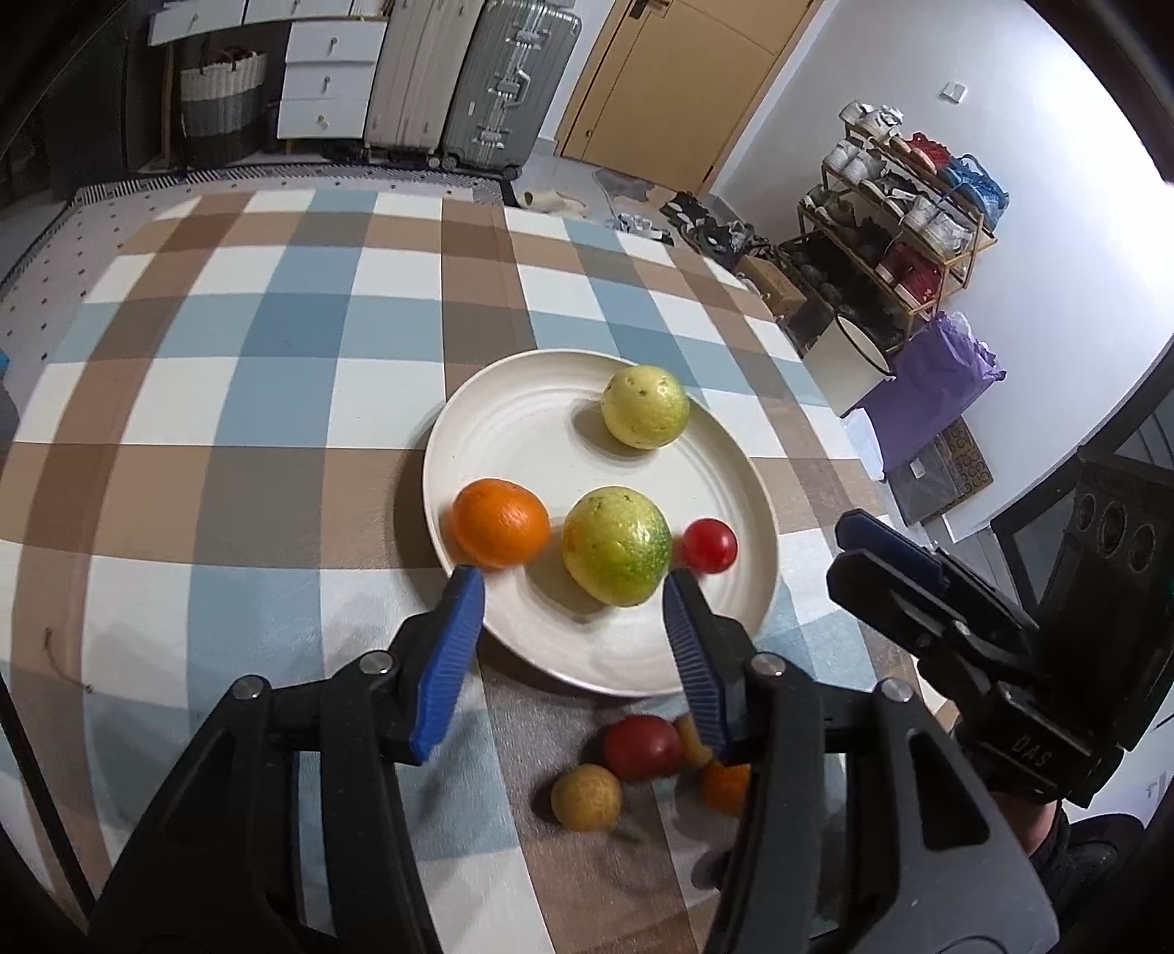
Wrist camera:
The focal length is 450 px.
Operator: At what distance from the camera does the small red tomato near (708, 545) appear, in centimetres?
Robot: 22.5
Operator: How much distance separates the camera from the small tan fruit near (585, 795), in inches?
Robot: 5.3
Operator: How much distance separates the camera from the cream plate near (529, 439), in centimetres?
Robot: 24.7
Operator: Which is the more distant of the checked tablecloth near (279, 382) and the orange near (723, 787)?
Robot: checked tablecloth
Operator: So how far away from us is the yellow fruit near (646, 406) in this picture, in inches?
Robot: 9.4
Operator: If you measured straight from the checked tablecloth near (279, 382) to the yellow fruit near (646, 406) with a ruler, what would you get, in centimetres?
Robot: 20.6
